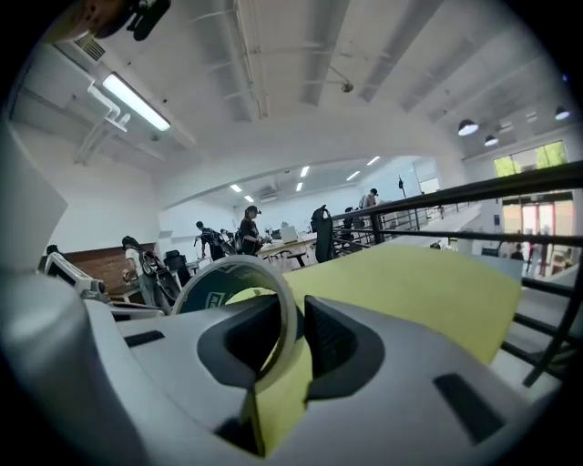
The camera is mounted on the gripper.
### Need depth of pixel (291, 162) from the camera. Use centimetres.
250 centimeters

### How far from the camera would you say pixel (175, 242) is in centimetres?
278 centimeters

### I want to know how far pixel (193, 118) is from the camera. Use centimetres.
180 centimeters

